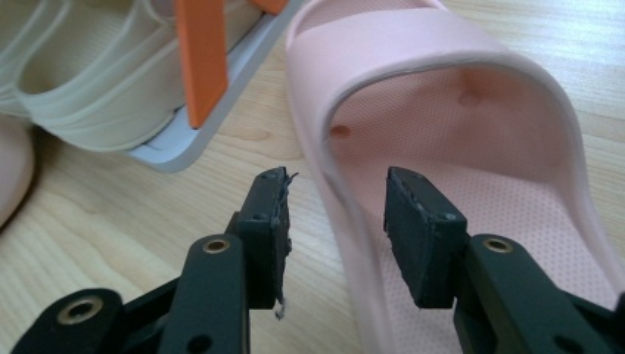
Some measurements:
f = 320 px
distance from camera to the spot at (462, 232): 72 mm
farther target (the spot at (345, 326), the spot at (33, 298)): the spot at (33, 298)
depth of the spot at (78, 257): 198 mm
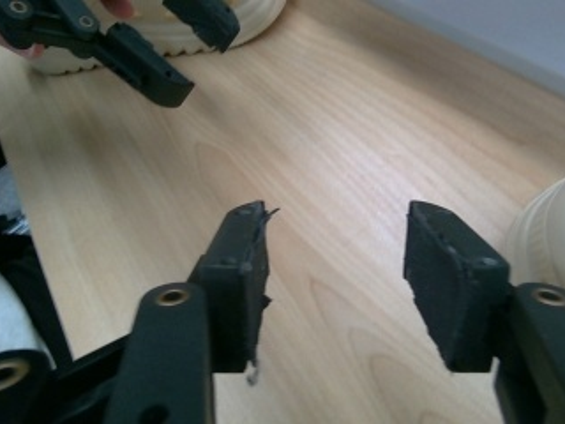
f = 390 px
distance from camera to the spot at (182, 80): 178 mm
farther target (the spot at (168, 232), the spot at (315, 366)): the spot at (168, 232)
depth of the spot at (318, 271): 195 mm
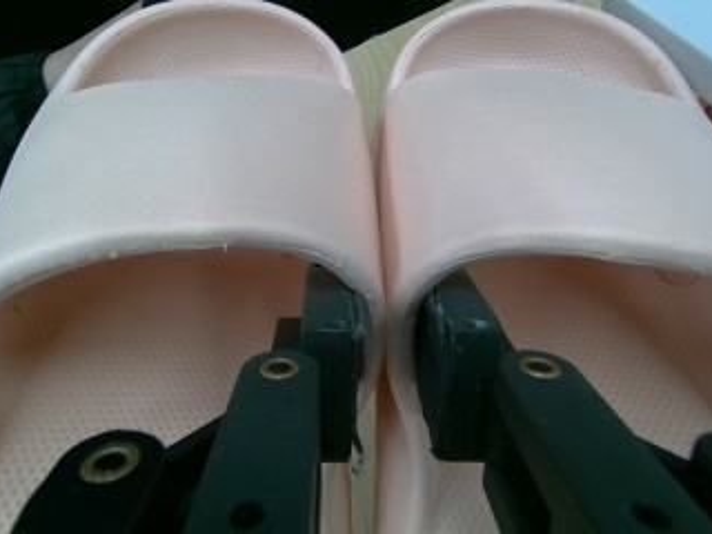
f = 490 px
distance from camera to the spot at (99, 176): 93 mm
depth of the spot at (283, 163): 101 mm
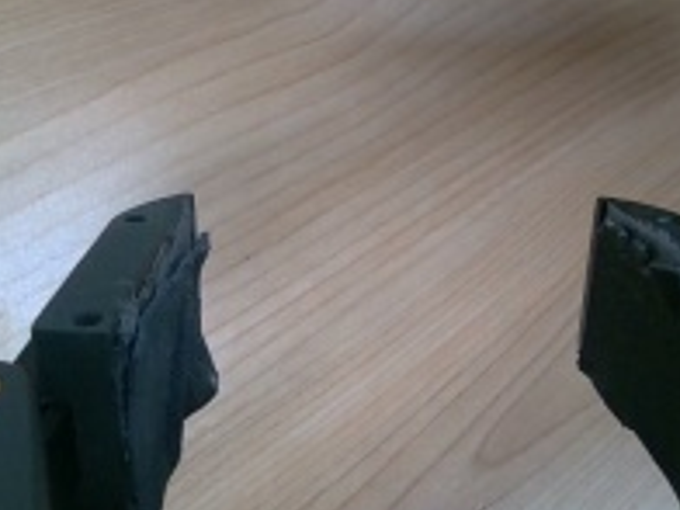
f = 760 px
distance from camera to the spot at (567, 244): 220 mm
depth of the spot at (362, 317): 187 mm
